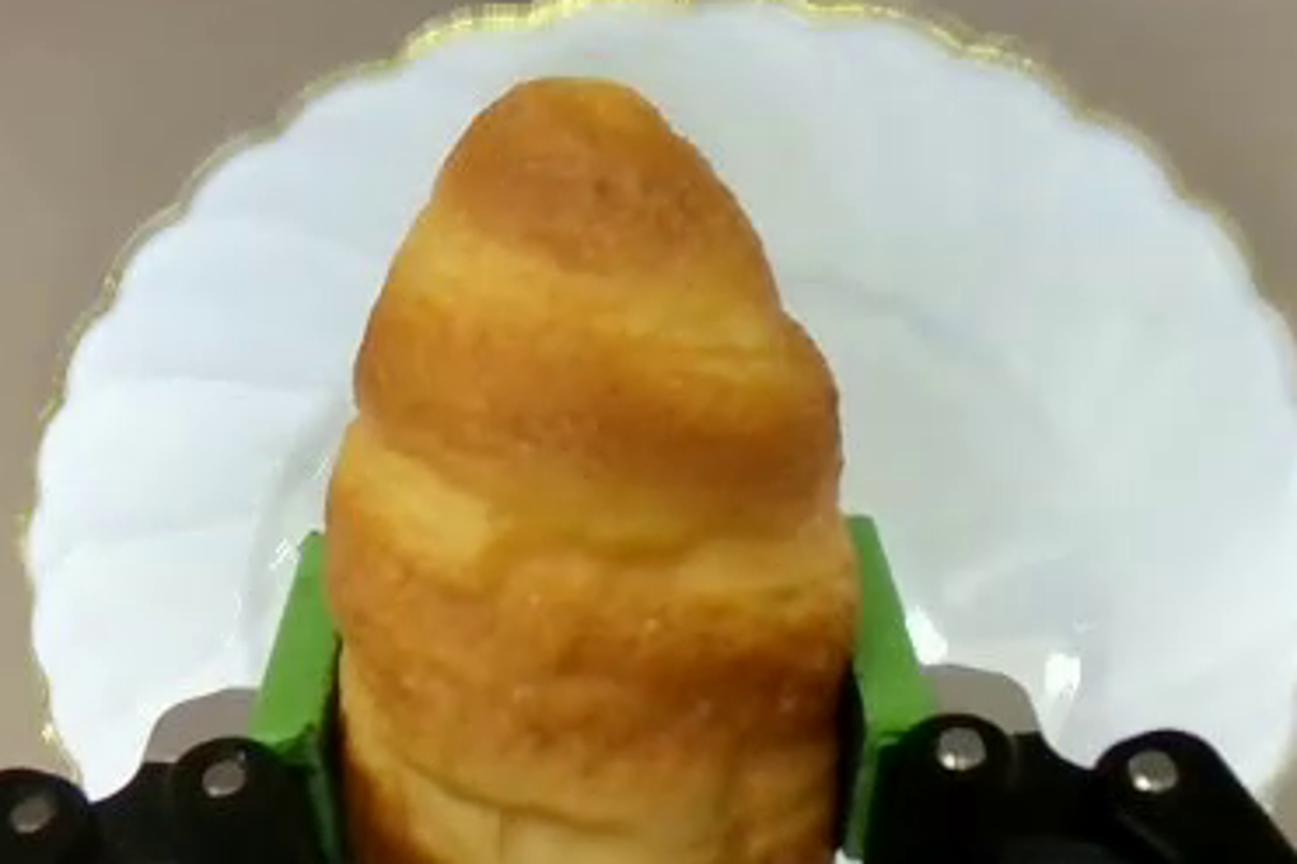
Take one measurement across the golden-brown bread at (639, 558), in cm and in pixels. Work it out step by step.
True size ~ 5.1 cm
Endpoints: (325, 548), (856, 565)
Size in pixels = sqrt((856 - 325)**2 + (565 - 548)**2) = 531 px
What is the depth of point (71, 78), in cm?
19.1
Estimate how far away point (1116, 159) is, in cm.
16.1
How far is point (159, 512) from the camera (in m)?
0.198
